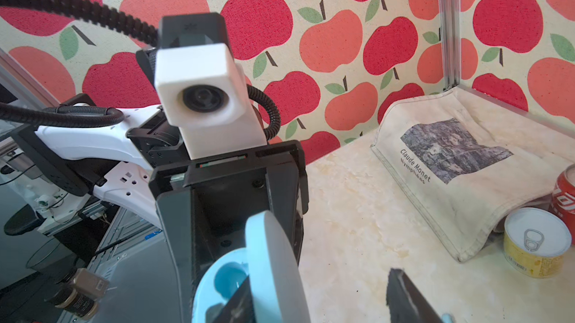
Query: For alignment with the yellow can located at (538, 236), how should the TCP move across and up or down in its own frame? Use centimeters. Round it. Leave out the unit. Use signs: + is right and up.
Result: +31, -18
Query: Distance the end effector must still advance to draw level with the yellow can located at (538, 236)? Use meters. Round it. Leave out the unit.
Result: 0.20
